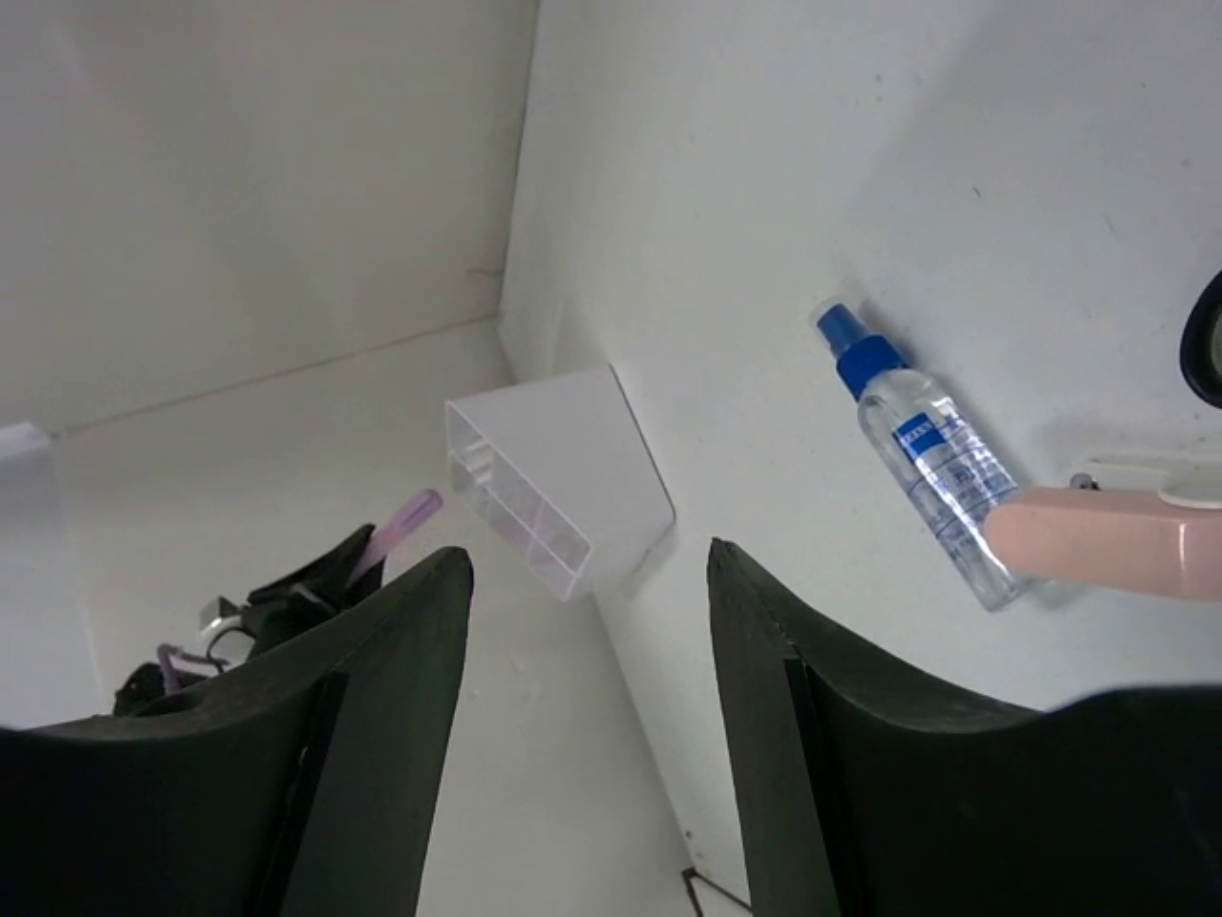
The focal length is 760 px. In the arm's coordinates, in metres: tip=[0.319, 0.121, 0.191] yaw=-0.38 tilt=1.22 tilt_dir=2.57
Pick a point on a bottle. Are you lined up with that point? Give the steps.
Bottle: at (940, 459)
Spot straight below the gripper: (1188, 388)
Offset right in the picture ≈ -0.047 m
Offset up in the picture ≈ -0.051 m
Picture right, in the arm's axes = (cos(yaw), sin(yaw)) = (cos(-0.38), sin(-0.38)) = (0.929, -0.371)
Picture up, in the arm's axes = (-sin(yaw), cos(yaw)) = (0.371, 0.929)
Move = offset right · picture right + offset up · picture up = -0.047 · (0.929, -0.371) + (-0.051) · (0.371, 0.929) = (-0.063, -0.030) m
Goal = tip + move = (0.319, 0.121) + (-0.063, -0.030) = (0.256, 0.091) m
Distance to move = √((-0.063)² + (-0.030)²) = 0.070 m
Lined up (within 0.02 m)? 0.070 ≥ 0.02, so no
